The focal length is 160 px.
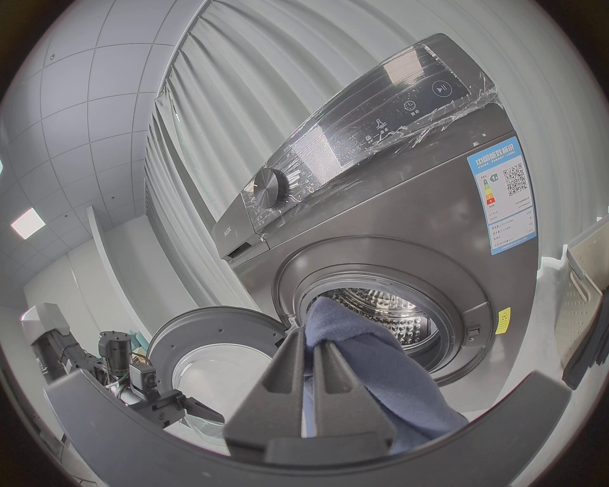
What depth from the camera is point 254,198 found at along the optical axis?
0.27m

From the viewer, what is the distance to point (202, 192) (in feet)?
4.11

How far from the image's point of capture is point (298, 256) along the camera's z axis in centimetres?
29.5

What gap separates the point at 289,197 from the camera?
0.737 ft

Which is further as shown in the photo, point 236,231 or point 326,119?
point 236,231

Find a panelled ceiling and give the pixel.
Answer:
[76,95]

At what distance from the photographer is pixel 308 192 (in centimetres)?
20.5

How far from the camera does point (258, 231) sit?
0.29 meters

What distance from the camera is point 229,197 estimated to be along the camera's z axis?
1.14 metres

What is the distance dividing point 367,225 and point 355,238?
0.093 feet

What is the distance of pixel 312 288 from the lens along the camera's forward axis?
0.997ft

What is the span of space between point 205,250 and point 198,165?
792 millimetres

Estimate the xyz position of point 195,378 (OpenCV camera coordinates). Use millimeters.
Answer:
(-268, 332, 282)

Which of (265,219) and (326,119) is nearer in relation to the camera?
(326,119)

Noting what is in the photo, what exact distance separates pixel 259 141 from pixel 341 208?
905mm

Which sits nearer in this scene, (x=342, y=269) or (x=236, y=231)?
(x=342, y=269)

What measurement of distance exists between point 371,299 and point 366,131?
1.950 ft

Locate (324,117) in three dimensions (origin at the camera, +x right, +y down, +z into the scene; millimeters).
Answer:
(22, -147, 164)
